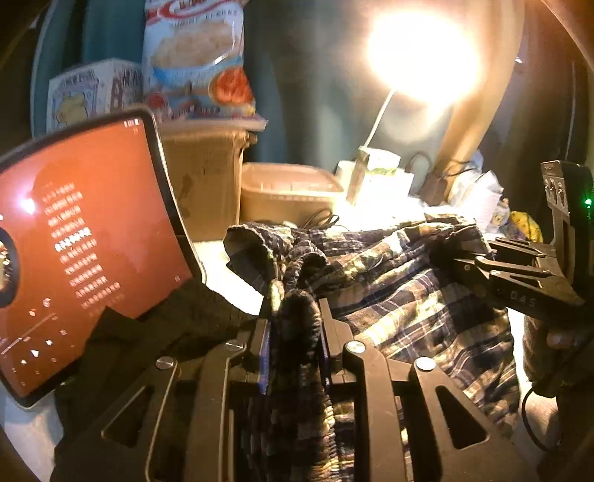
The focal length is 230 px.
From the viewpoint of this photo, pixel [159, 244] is 16.3 cm away.
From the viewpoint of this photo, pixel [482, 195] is 36.8 cm away.
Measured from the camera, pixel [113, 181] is 12.8 cm away.
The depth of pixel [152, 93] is 20.0 cm.
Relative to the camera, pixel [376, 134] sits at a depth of 36.4 cm.
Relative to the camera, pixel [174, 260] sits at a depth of 17.4 cm.
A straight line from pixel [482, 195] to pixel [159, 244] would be 57.3 cm long.
